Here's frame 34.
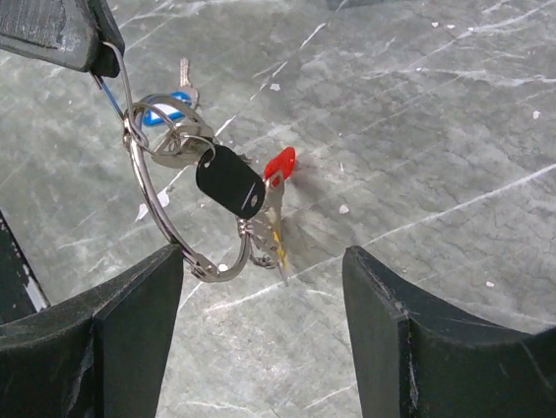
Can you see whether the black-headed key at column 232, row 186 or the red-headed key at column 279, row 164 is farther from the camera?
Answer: the red-headed key
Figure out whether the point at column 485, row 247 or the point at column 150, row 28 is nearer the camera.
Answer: the point at column 485, row 247
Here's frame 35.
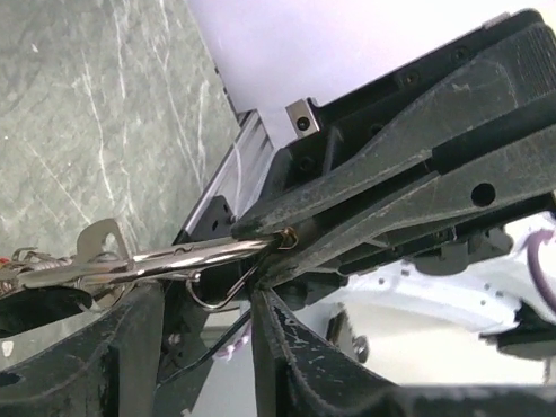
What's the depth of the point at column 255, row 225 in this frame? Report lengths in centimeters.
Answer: about 13.5 cm
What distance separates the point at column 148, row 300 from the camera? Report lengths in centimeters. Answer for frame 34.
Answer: about 11.1 cm
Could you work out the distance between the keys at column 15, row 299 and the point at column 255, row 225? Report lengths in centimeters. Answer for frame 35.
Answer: about 7.3 cm
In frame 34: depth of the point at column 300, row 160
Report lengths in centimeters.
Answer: about 30.4 cm
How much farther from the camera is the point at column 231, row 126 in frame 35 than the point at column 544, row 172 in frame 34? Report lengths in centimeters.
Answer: 38.6 cm
